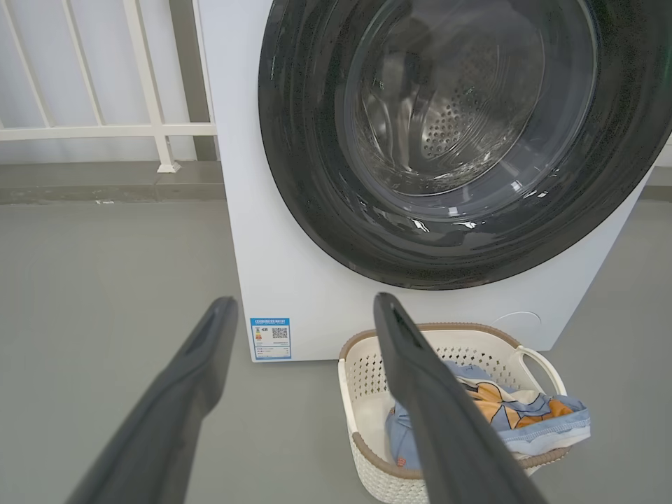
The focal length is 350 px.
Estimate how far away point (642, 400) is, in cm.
58.8
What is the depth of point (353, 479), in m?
0.489
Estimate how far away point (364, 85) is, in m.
0.411
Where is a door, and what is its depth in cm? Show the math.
Position in the image: (302, 175)
Endpoints: (264, 145), (663, 145)
Apparent size = 663 - 264 = 399 px
Real size ≈ 47.1 cm
Depth = focal length * real size / apparent size = 350 * 47.1 / 399 = 41.3 cm
